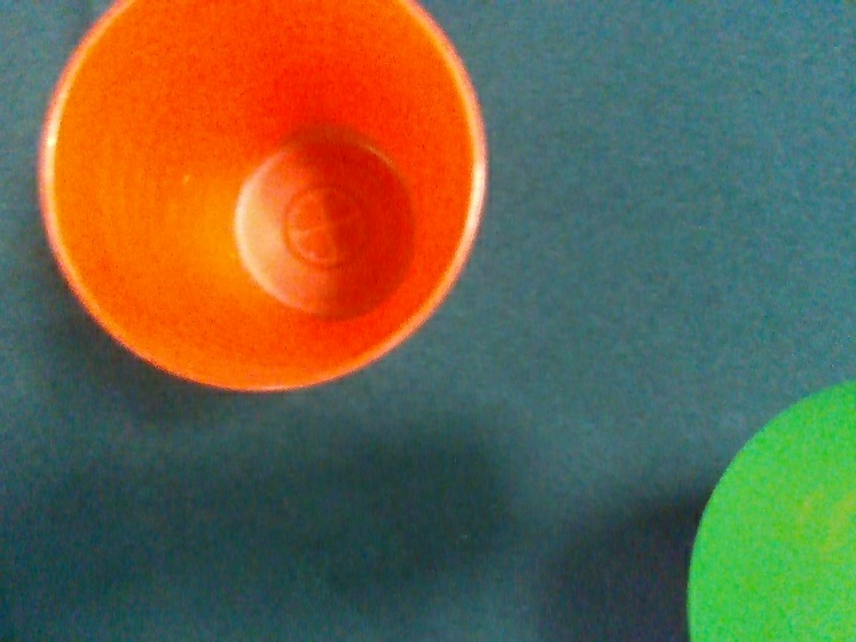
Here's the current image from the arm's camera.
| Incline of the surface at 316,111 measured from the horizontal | 83° |
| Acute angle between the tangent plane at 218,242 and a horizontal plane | 82° |
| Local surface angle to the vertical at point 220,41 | 8° |
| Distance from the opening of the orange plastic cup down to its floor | 8.4 cm |
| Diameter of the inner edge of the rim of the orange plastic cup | 7.2 cm |
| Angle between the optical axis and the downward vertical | 1° |
